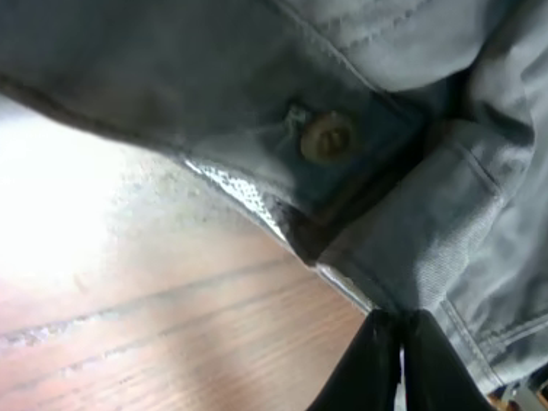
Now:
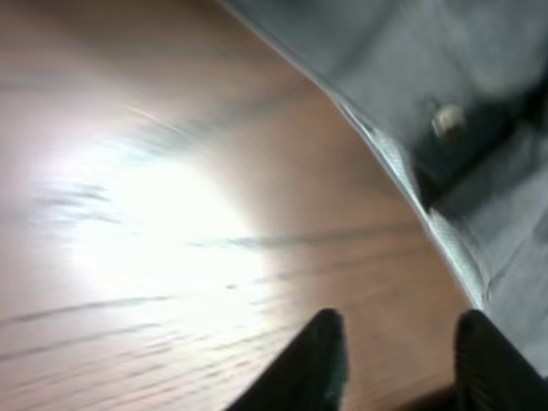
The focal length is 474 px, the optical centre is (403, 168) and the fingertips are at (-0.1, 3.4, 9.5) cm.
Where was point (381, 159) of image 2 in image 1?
[231, 199]
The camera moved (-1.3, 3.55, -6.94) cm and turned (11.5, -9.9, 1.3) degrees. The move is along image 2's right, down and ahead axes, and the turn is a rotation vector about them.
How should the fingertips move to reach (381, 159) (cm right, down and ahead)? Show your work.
Same point in image 1: (231, 199)
Lens distortion: small
Corrected for the turn = (231, 199) rotated by (-11.5, 9.9, -1.3) degrees = (317, 297)
Shift in y = 297 - 159 = 138 px
Pixels from centre = 297 - 168 = 129 px
Depth = (focal length * move down - pixels from centre * move ahead) / shift = (474 * 3.55 - 129 * (-6.94)) / 138 = (1682.7 - (-895.26)) / 138 = 2577.96 / 138 = 18.7 cm
Right of the camera = (x - centre x) * depth / focal length = (381 - 403) * 18.7 / 474 = -0.9 cm
Down from the camera = (y - centre y) * depth / focal length = (159 - 168) * 18.7 / 474 = -0.4 cm
Offset = (right, down, depth) - fingertips = (-0.9, -0.4, 18.7) - (-0.1, 3.4, 9.5) = (-0.8, -3.8, 9.2) cm
Would the fingertips close on that exact spot? no
